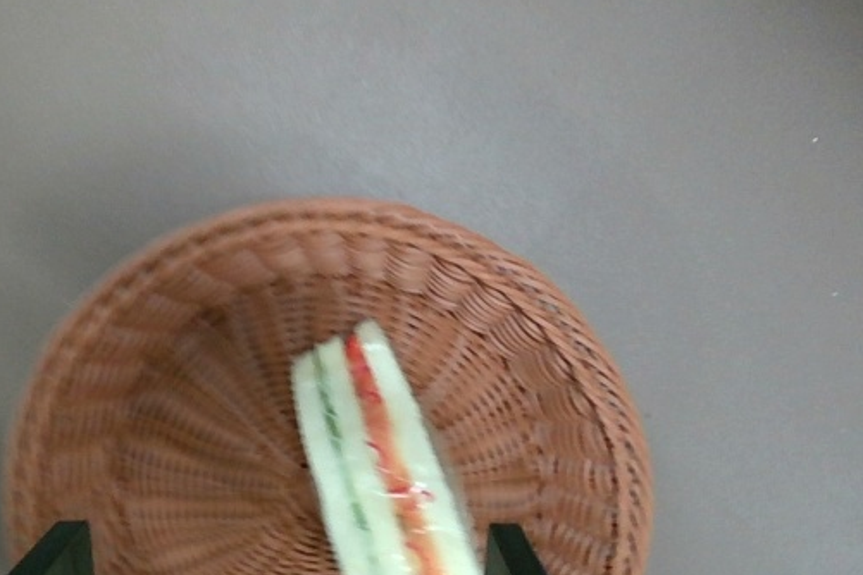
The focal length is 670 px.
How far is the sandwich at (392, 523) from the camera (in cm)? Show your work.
Real size ~ 5.3 cm
Edges: (330, 543), (460, 502)
Size in the image = sqrt((460 - 330)**2 + (543 - 502)**2) = 136 px
Depth = focal length * real size / size in the image = 670 * 5.3 / 136 = 26.1 cm
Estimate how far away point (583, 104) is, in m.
0.324
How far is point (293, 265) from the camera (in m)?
0.313
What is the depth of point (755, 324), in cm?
34.1
